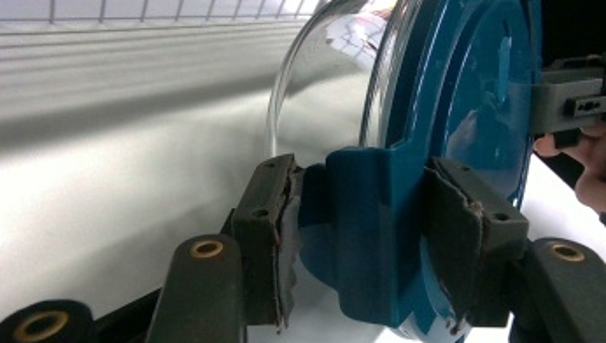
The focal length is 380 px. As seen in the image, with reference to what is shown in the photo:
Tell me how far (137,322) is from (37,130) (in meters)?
0.135

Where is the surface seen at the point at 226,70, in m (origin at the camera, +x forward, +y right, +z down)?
(0.253, -0.050, -0.066)

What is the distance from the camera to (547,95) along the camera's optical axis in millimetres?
173

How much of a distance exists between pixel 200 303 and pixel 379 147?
0.055 m

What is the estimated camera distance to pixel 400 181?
9.3cm

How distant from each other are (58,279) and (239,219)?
96 millimetres

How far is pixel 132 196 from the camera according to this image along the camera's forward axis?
0.545ft

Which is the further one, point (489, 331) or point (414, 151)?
point (489, 331)

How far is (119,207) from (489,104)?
0.160 meters

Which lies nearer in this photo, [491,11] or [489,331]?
[491,11]

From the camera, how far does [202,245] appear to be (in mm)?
73

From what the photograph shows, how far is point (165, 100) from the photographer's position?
0.211m

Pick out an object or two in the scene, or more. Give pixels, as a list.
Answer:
- clear glass bowl [324, 70]

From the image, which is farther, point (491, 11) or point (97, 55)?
point (97, 55)

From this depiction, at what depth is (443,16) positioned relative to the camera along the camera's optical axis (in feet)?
0.310

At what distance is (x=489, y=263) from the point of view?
7.2cm

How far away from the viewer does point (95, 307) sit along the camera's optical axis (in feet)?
0.439

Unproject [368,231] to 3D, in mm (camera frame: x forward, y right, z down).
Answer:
(97, 17, 16)
